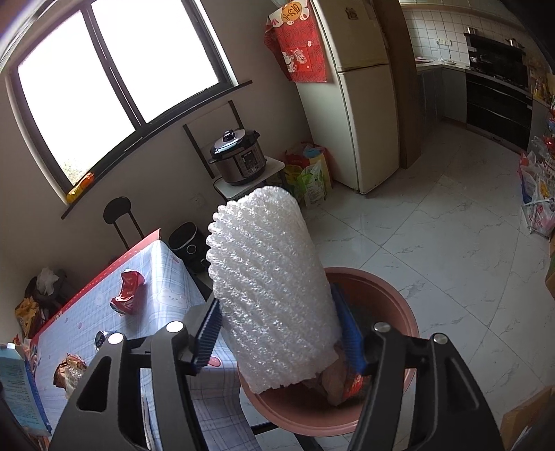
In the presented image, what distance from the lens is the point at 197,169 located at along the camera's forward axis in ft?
4.37

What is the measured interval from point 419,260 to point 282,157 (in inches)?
47.90

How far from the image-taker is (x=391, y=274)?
971 millimetres

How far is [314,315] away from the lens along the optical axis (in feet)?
0.30

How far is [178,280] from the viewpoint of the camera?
421 millimetres

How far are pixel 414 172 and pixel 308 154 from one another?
87.5cm

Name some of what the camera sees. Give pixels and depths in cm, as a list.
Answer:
- white foam sleeve (271, 288): 9.9 cm
- pink basin (392, 305): 26.6 cm
- crushed red can (127, 291): 37.1 cm

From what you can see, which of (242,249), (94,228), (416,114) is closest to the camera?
(242,249)

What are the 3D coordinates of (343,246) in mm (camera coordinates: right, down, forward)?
(389, 93, 1196)

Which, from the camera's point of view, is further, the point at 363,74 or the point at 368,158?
the point at 368,158

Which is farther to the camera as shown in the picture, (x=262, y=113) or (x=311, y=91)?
(x=262, y=113)

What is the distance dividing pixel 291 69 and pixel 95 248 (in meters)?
1.81

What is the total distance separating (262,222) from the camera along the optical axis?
11.5 cm

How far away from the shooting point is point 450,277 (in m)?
0.81

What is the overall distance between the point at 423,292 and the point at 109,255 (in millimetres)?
1981

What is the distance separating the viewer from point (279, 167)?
119.5 centimetres

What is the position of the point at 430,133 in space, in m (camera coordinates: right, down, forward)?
(1.690, -1.067, 1.707)

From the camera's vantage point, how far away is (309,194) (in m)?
1.44
